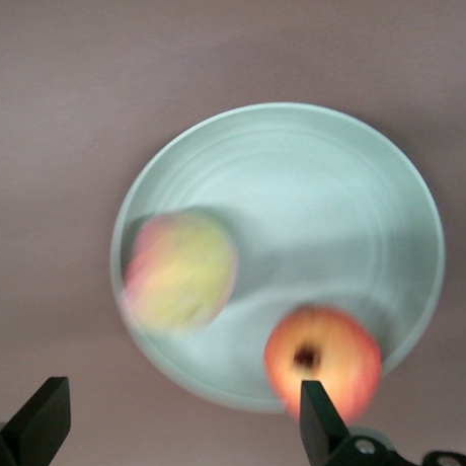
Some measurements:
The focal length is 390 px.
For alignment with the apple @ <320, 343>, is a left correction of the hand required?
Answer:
no
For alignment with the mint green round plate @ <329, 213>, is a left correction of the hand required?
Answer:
no
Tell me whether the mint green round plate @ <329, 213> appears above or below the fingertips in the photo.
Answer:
above
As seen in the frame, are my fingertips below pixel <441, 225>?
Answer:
yes
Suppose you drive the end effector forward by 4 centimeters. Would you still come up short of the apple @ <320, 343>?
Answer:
yes
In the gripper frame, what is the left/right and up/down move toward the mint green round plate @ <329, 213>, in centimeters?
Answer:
9.4 centimeters right, 6.8 centimeters up
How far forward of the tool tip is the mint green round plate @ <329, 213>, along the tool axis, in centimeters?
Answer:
12.2 centimeters
